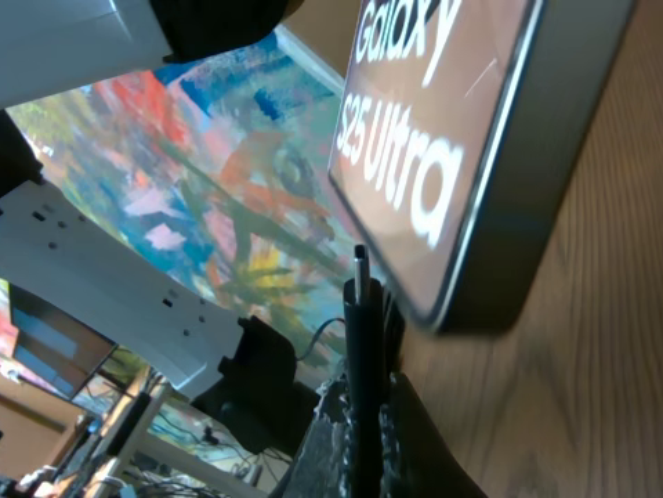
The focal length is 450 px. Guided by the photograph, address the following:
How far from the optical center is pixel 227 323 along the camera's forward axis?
366 millimetres

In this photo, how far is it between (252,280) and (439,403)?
3.334ft

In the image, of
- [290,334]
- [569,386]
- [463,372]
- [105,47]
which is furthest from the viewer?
[290,334]

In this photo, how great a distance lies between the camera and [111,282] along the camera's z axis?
32.4cm

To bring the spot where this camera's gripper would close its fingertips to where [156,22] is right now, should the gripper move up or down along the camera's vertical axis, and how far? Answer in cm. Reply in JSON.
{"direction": "up", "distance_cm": 13.3}

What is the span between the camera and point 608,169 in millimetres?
387

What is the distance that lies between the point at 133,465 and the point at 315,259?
815 millimetres

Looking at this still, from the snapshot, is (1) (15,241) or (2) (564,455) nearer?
(2) (564,455)

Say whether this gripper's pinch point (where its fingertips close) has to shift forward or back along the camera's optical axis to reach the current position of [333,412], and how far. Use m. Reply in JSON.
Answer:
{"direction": "back", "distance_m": 0.017}

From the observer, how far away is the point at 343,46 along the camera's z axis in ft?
2.575

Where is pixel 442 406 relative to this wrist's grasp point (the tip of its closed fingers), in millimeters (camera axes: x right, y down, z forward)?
(93, 103, 294)

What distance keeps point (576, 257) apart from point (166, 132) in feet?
3.121

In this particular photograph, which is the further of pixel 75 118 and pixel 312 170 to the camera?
pixel 75 118

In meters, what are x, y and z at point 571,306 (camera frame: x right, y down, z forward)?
(0.184, 0.044, 0.333)

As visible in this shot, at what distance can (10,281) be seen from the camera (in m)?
0.301

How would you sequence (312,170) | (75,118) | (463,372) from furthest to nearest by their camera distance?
(75,118) > (312,170) > (463,372)

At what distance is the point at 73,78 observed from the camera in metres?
0.224

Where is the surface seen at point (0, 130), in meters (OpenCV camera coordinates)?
(-0.217, -0.078, 0.304)

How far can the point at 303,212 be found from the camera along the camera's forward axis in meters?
1.099

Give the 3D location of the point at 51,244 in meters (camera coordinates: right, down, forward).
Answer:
(-0.188, -0.003, 0.312)

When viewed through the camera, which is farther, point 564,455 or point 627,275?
point 627,275

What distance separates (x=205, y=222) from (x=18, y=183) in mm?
937

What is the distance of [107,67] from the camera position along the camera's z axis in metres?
0.218

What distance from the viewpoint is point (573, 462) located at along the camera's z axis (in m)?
0.261

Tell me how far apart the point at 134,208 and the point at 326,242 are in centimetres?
57.0

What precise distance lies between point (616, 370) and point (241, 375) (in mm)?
268

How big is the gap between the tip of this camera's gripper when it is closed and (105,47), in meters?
0.203
